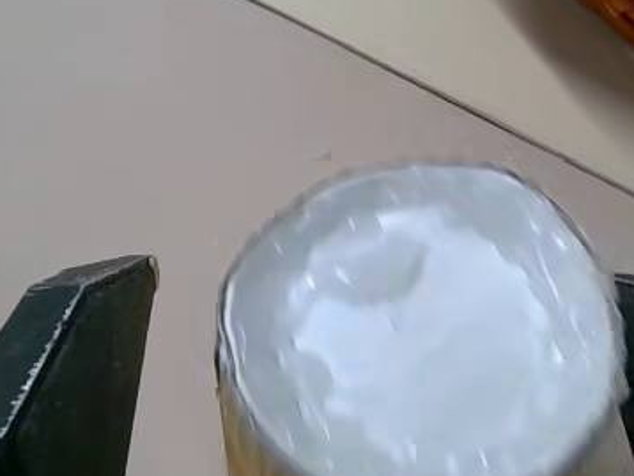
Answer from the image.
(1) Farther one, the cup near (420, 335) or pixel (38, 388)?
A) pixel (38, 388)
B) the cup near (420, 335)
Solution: B
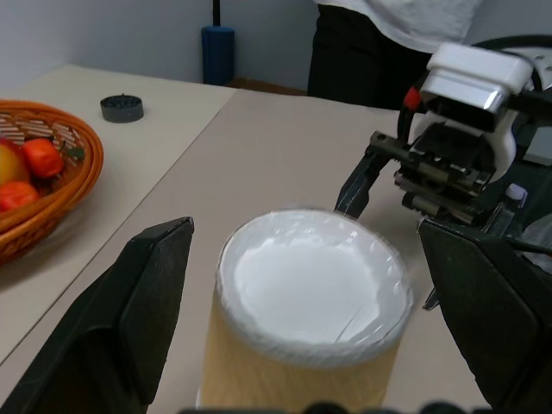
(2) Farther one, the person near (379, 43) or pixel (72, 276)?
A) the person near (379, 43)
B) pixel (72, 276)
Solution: A
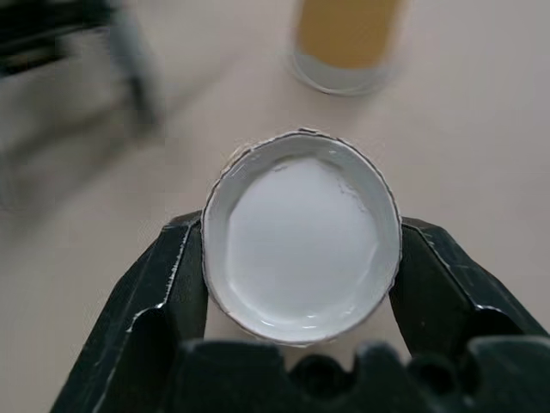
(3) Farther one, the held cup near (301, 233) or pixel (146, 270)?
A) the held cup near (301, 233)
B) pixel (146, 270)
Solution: A
